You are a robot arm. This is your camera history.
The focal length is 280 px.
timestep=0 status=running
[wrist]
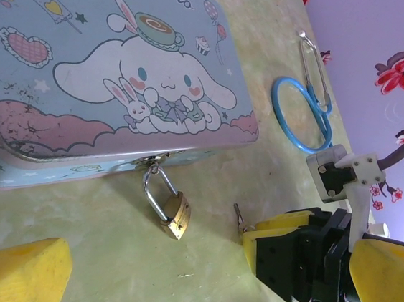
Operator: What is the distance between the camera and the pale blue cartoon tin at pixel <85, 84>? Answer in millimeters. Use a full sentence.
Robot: The pale blue cartoon tin at pixel <85, 84> lies at roughly 134 mm from the camera.
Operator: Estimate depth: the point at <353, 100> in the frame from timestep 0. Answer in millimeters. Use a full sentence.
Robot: Looking through the camera, the point at <353, 100> in the frame from timestep 0 is about 665 mm away.
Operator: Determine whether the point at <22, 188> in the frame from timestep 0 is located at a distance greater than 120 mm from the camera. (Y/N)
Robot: Y.
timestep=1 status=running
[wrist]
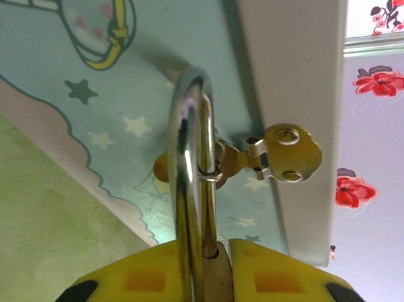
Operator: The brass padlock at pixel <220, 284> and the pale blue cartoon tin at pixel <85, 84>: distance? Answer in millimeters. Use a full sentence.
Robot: The Euclidean distance from the brass padlock at pixel <220, 284> to the pale blue cartoon tin at pixel <85, 84> measures 54 mm.
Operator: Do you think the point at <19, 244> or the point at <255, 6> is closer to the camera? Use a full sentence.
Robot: For the point at <19, 244> versus the point at <255, 6>, closer to the camera is the point at <255, 6>.
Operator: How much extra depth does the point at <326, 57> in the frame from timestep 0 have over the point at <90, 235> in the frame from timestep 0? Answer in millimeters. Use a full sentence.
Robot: The distance from the camera to the point at <326, 57> in the frame from timestep 0 exceeds that to the point at <90, 235> in the frame from timestep 0 by 520 mm.
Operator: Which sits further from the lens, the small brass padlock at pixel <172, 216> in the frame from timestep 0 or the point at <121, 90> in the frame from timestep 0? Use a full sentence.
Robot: Given the point at <121, 90> in the frame from timestep 0 and the small brass padlock at pixel <172, 216> in the frame from timestep 0, the farther one from the lens is the small brass padlock at pixel <172, 216> in the frame from timestep 0.
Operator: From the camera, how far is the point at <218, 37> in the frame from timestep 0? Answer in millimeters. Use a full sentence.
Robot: The photo places the point at <218, 37> in the frame from timestep 0 at a depth of 224 mm.
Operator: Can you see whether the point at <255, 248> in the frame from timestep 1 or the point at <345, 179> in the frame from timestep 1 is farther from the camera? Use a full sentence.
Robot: Of the two, the point at <255, 248> in the frame from timestep 1 and the point at <345, 179> in the frame from timestep 1, the farther is the point at <345, 179> in the frame from timestep 1.
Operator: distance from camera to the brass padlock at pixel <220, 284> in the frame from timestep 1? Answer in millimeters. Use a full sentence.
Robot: Relative to the camera, the brass padlock at pixel <220, 284> in the frame from timestep 1 sits at a depth of 65 mm.
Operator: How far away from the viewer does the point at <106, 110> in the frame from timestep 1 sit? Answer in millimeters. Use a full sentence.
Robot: The distance from the camera to the point at <106, 110> in the frame from timestep 1 is 67 mm.
